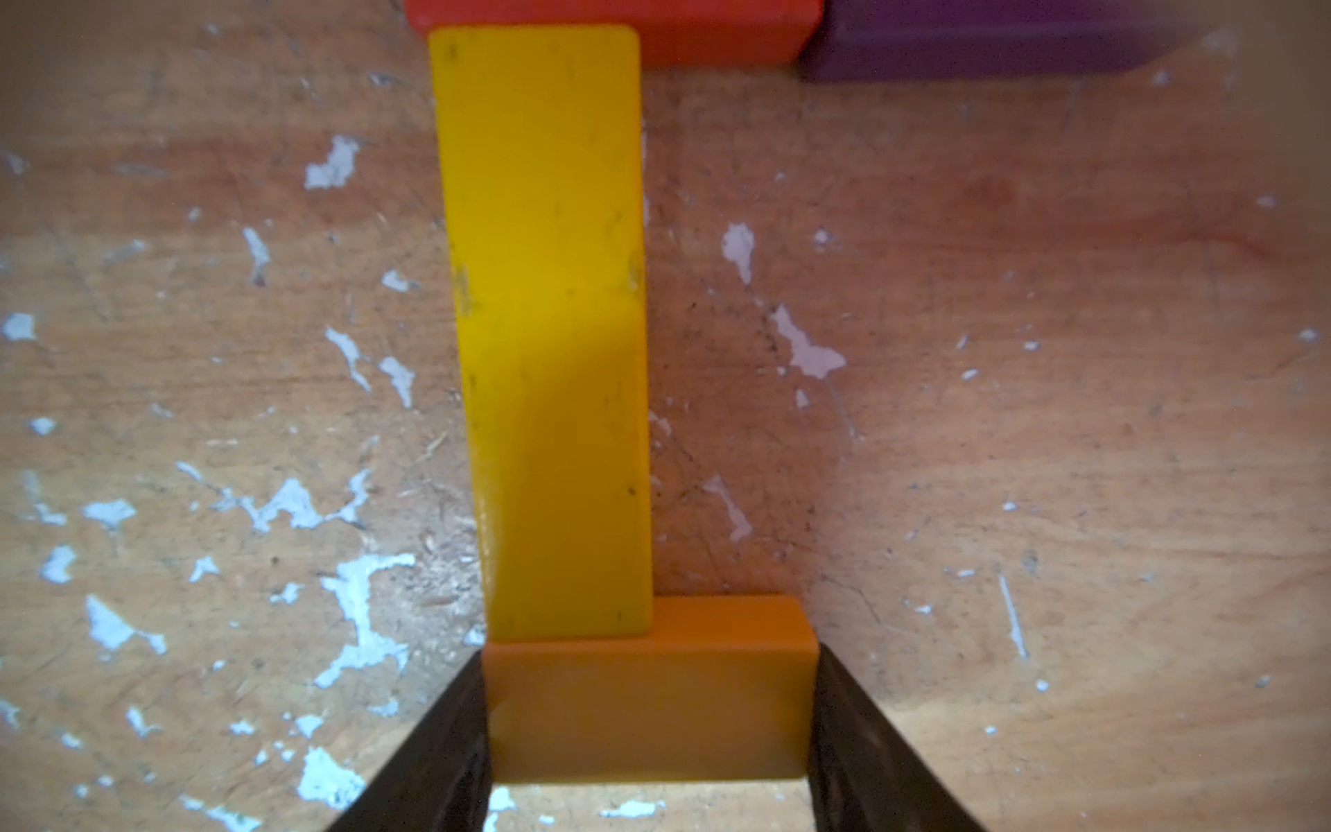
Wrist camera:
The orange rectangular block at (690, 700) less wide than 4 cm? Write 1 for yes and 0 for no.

1

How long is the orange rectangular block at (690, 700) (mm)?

Approximately 59 mm

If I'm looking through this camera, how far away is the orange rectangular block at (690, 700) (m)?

Approximately 0.08 m

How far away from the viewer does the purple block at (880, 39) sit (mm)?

Approximately 68 mm

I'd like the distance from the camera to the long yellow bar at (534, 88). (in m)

Approximately 0.07 m

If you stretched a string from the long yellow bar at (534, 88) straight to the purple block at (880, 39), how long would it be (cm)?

Approximately 5 cm

